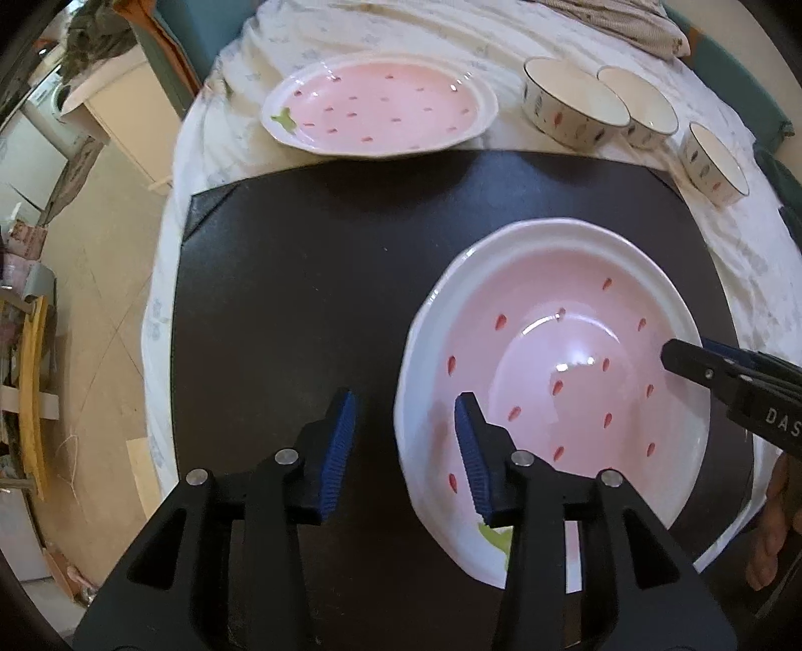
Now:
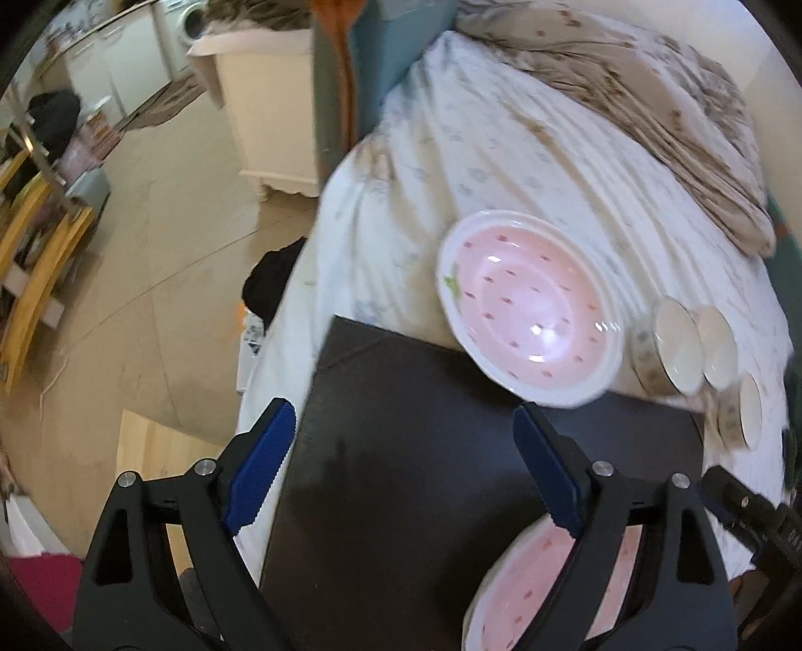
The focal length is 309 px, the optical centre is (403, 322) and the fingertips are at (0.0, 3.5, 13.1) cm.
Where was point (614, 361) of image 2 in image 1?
[493, 113]
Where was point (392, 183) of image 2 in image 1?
[229, 93]
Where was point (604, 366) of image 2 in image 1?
[481, 118]
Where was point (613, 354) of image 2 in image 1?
[490, 110]
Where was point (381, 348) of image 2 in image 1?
[234, 196]
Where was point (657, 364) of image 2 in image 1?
[553, 103]
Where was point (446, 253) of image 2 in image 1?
[269, 103]
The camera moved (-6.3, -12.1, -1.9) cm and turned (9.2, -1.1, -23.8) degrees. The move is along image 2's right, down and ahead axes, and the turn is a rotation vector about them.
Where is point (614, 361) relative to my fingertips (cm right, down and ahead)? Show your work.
Same point in image 1: (493, 113)
Lens distortion: too large to triangulate
Depth ≈ 23.6 cm
Right of the camera ≈ 19.6 cm
Down from the camera ≈ 3.7 cm
Offset = (right, down, depth) - fingertips = (19.6, 3.7, 23.6) - (0.0, 3.5, 13.1) = (19.6, 0.2, 10.5) cm
Between the fingers? no
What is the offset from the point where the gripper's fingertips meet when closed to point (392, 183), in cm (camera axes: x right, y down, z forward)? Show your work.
Same point in image 1: (229, 93)
Lens distortion: too large to triangulate
Depth ≈ 27.7 cm
Right of the camera ≈ -1.0 cm
Down from the camera ≈ -13.4 cm
Offset = (right, down, depth) - fingertips = (-1.0, -13.4, 27.7) - (0.0, 3.5, 13.1) = (-1.0, -16.9, 14.6) cm
Between the fingers? no
